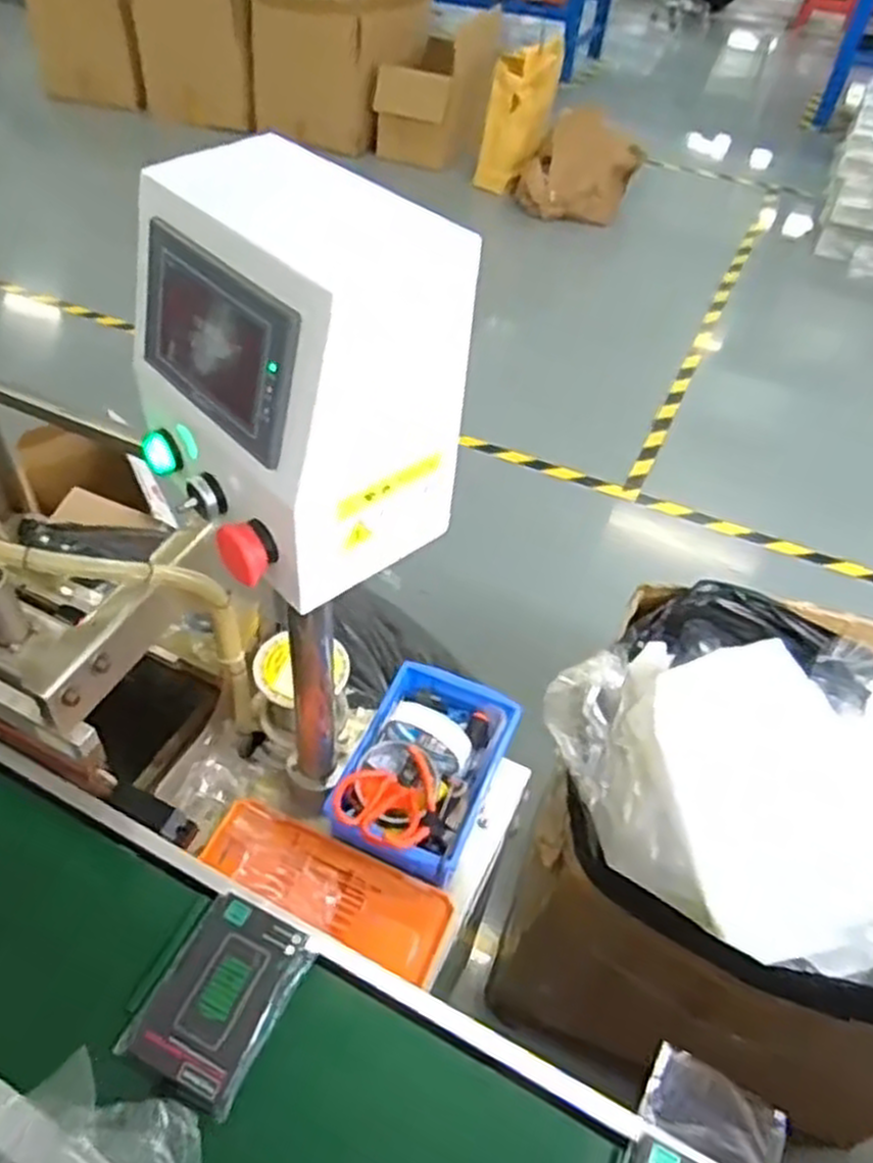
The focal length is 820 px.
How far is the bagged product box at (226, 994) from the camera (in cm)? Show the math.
Opposite edges: (276, 917), (168, 1084)
True size: about 15.5 cm
Apparent size = sqrt((276 - 168)^2 + (1084 - 917)^2) = 199 px
Distance = focal length * true size / apparent size = 820 * 15.5 / 199 = 63.9 cm
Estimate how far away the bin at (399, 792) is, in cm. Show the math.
Opposite edges: (458, 675), (377, 859)
True size: about 20.4 cm
Apparent size = sqrt((458 - 377)^2 + (859 - 675)^2) = 201 px
Distance = focal length * true size / apparent size = 820 * 20.4 / 201 = 83.2 cm
